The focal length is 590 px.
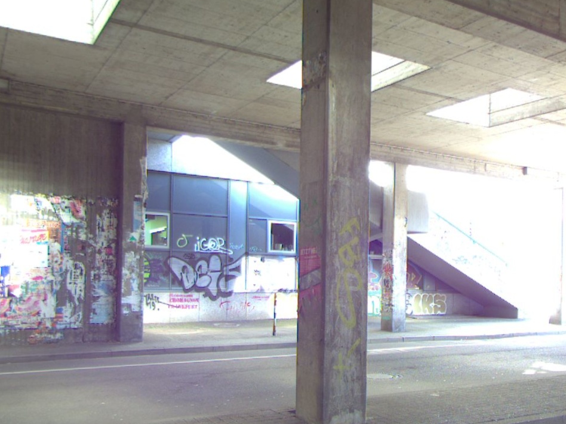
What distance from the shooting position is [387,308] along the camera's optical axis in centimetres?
1560

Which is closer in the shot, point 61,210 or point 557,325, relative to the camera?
point 61,210

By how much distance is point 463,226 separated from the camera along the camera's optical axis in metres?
22.0

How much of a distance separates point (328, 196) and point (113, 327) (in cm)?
854

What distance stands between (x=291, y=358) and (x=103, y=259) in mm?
7990

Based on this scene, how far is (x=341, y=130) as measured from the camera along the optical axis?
5352 mm

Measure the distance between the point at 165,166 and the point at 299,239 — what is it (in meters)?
11.8

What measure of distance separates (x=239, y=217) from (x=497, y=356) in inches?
369

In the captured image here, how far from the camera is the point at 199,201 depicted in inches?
679

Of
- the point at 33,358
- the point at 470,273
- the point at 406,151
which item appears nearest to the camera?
the point at 33,358

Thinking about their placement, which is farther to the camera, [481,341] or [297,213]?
[481,341]

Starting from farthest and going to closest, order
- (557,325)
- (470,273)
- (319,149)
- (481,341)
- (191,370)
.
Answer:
(470,273)
(557,325)
(481,341)
(191,370)
(319,149)

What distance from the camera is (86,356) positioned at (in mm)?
10462

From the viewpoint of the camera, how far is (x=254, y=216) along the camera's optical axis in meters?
17.9

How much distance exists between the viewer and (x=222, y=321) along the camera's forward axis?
1618 centimetres

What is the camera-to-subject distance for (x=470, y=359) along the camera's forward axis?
990 cm

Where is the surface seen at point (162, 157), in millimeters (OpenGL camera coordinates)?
(-3301, 1410, -16765)

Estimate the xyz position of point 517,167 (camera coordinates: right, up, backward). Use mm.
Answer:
(7393, 1343, -18249)

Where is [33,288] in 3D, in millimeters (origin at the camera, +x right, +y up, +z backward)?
(-4880, -1464, -11831)

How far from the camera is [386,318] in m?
15.6

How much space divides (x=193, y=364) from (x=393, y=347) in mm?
4342

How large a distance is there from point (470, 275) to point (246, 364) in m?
12.3
